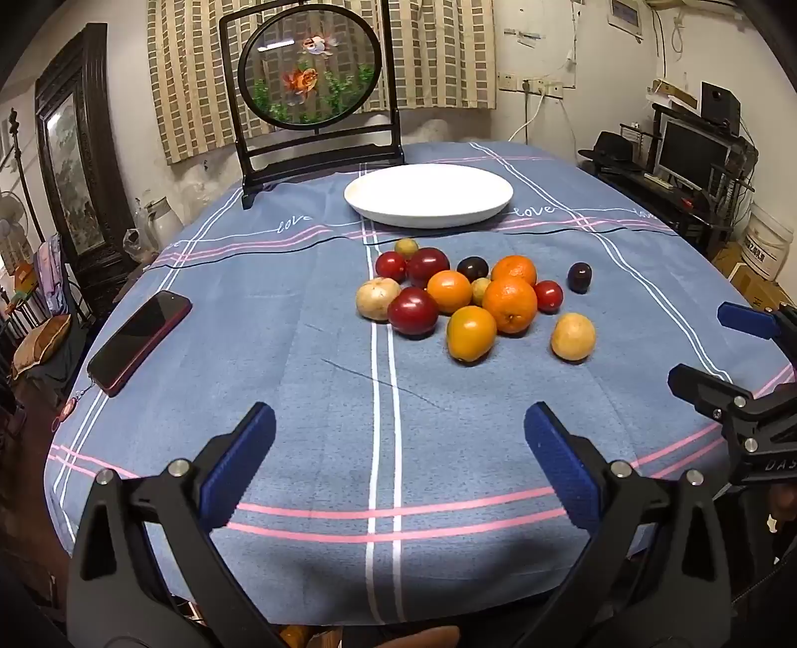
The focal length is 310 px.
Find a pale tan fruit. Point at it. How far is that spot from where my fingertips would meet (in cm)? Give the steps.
Where the fingertips would meet: pixel (397, 396), depth ≈ 13.1 cm
Pale tan fruit: pixel (374, 295), depth ≈ 25.8 cm
Forward = object depth - fingertip depth = 25.8 - 13.1 = 12.7 cm
Right of the fingertips ≈ -2.0 cm
Down from the fingertips ≈ -5.2 cm
Distance = sqrt(forward^2 + right^2 + down^2) = sqrt(12.7^2 + (-2.0)^2 + (-5.2)^2) = 13.9 cm
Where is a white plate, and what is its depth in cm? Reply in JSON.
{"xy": [427, 196], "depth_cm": 47.2}
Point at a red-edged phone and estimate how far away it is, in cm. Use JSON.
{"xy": [137, 340], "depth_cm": 25.7}
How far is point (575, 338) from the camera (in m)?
0.201
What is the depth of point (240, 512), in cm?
13.6
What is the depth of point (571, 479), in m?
0.068
